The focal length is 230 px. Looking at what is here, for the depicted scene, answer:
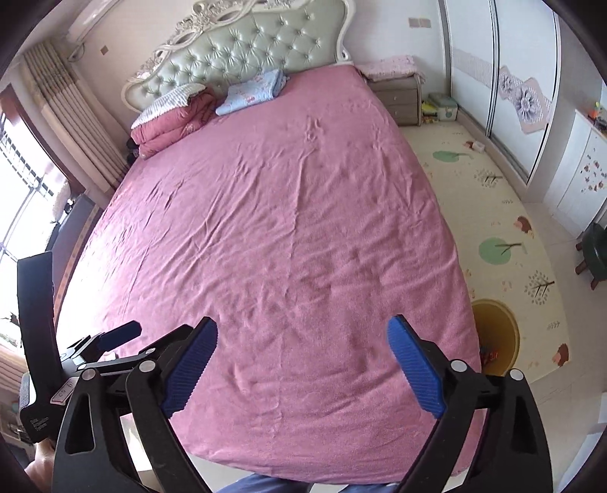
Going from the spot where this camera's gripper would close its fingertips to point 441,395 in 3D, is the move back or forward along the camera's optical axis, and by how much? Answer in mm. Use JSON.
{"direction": "back", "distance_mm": 65}

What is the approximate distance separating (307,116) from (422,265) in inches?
33.35

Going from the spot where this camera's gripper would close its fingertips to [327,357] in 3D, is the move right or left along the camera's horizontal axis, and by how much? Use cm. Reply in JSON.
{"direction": "right", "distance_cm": 4.6}

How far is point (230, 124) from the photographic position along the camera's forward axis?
1178mm

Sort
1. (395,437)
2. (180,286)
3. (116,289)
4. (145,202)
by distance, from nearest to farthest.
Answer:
1. (395,437)
2. (180,286)
3. (116,289)
4. (145,202)

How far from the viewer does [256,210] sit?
0.674 meters

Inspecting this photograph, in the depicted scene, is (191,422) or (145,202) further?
(145,202)

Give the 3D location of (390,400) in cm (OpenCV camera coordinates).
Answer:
(15.0, 24.8, 32.0)

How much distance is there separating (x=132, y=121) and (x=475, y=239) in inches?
118.86

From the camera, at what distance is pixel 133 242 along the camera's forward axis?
83.2 centimetres

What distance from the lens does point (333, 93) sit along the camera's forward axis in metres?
1.031

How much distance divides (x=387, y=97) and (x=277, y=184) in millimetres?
1327

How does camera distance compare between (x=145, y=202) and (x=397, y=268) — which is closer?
(x=397, y=268)

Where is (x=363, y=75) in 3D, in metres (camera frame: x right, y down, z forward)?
(0.434, -1.273, 1.252)

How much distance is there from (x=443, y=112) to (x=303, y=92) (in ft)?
4.078

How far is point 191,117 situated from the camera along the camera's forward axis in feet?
4.224

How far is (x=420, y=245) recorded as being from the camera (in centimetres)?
47.3

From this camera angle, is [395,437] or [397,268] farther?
[397,268]

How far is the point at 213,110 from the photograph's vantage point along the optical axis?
1.485m

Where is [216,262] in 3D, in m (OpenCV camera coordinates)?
(-0.235, 0.021, 0.614)

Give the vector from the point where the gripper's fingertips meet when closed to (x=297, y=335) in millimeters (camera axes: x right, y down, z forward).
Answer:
(-11, 122, 313)

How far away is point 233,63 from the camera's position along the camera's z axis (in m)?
1.305

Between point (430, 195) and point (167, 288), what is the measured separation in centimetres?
80.0

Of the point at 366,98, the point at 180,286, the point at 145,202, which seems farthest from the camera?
the point at 145,202

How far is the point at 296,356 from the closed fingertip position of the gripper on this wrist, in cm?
33.0

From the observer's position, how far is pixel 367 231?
0.525m

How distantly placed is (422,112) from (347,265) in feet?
5.815
